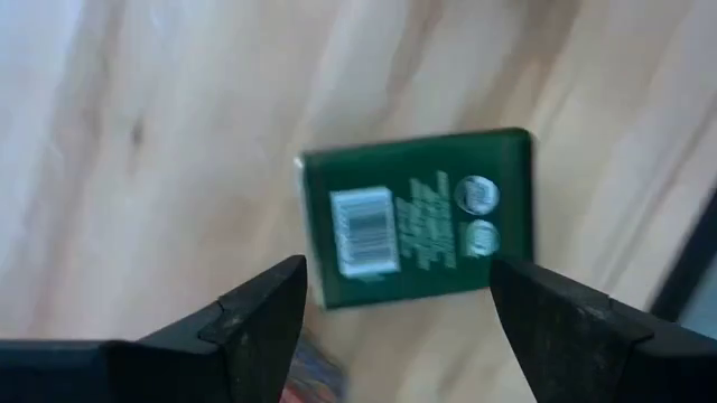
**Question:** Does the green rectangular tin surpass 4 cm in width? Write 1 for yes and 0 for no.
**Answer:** 1

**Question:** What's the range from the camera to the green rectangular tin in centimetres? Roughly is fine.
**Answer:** Close to 13 cm.

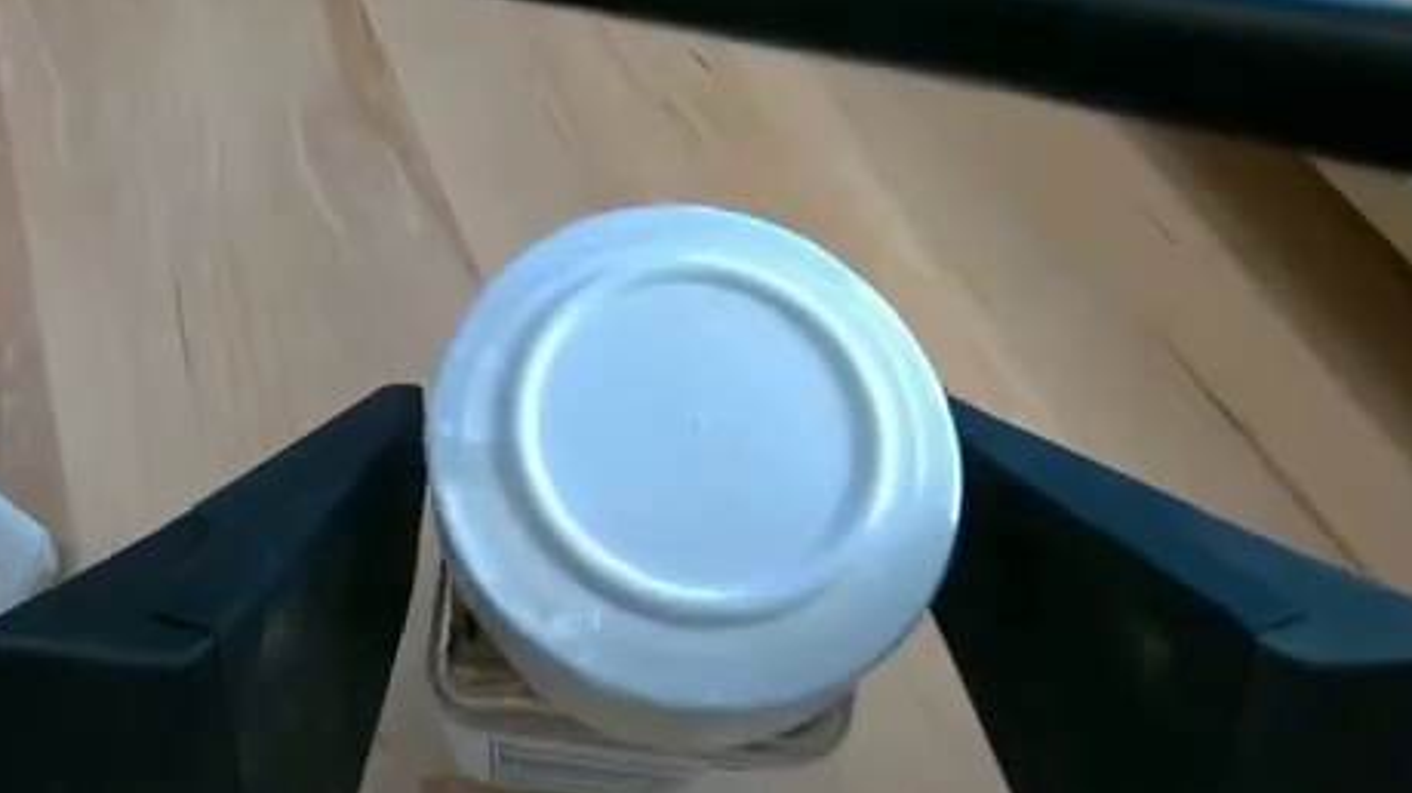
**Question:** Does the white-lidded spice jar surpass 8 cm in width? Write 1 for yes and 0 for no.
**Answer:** 0

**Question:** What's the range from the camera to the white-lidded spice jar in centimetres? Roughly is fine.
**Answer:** Close to 8 cm.

